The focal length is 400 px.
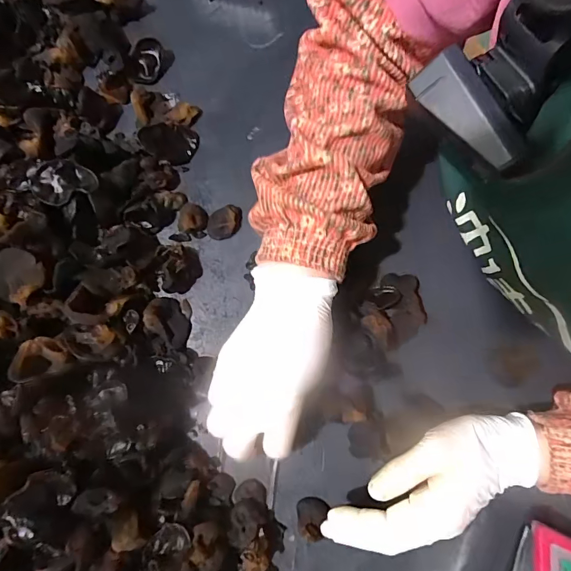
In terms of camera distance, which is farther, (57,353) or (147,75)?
(147,75)

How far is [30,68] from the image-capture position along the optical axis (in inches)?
15.37

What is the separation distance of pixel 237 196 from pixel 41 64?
23.0cm

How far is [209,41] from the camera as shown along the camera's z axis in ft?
1.389

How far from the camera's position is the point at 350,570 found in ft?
1.063

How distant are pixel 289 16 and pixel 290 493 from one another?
1.517 feet

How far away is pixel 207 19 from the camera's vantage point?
1.413 feet

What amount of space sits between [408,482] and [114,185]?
1.108 feet

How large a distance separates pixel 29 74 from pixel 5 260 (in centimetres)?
20.7

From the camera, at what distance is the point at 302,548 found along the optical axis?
1.067 ft

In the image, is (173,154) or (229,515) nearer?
(229,515)

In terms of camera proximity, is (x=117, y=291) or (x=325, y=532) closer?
(x=325, y=532)

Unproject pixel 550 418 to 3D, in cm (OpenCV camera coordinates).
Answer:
(19.3, 9.7, 28.3)

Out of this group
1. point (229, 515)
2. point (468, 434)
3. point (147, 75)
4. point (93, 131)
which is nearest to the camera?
point (468, 434)

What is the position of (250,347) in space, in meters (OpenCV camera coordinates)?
(-0.026, 0.047, 0.305)

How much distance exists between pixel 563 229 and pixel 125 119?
393 mm

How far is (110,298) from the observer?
342 millimetres

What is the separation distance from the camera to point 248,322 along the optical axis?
0.308m

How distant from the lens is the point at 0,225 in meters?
0.337

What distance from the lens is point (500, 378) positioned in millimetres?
342

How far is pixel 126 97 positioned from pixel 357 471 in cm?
41.0

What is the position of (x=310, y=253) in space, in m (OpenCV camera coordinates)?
(0.018, -0.022, 0.274)

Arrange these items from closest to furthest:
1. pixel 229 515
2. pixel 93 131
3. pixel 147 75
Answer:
1. pixel 229 515
2. pixel 93 131
3. pixel 147 75
